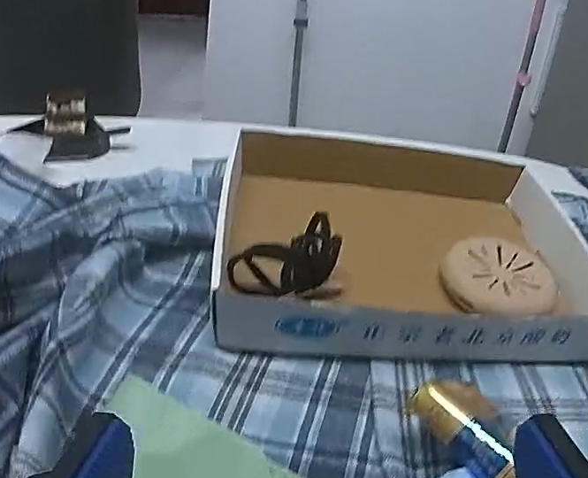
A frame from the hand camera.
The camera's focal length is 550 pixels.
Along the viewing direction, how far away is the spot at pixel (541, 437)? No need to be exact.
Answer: I'd estimate 10 cm.
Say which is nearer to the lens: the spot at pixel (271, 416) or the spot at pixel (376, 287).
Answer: I'd say the spot at pixel (271, 416).
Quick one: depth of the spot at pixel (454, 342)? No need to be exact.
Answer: Approximately 28 cm.
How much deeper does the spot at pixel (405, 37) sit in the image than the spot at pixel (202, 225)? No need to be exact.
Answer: About 102 cm further away.
